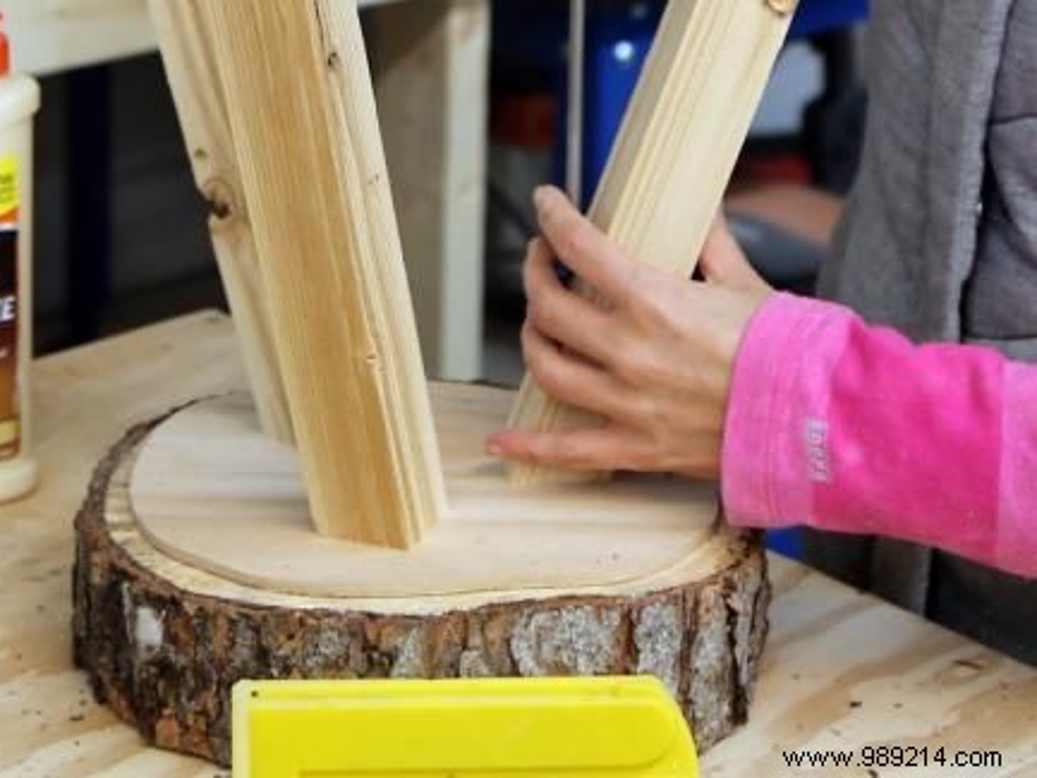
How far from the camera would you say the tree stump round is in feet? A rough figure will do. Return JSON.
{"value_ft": 5}

